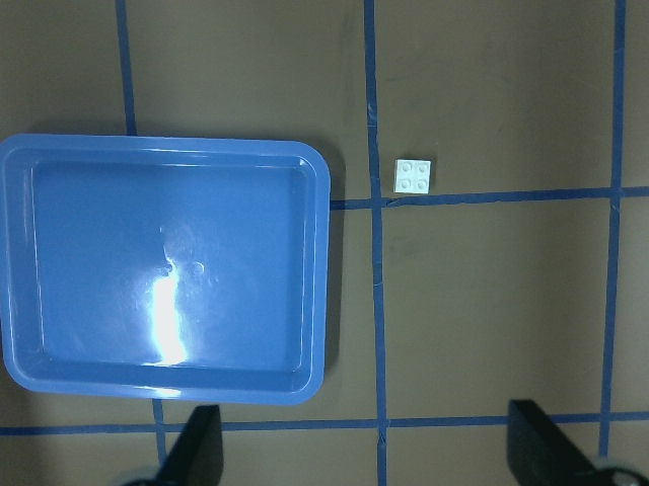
Q: The spot at (265,64): more than 0.3 m from the lens or not?
A: yep
Q: What's the depth to the spot at (274,41), in metres? Use a full sentence.
A: The camera sees the spot at (274,41) at a depth of 0.461 m.
Q: What's the distance to the spot at (231,146) from the camera position, in metres? Use a full sentence.
A: The spot at (231,146) has a depth from the camera of 0.447 m.
Q: What's the range from the camera to the spot at (89,410), in metres? Use a full sentence.
A: Relative to the camera, the spot at (89,410) sits at a depth of 0.525 m.
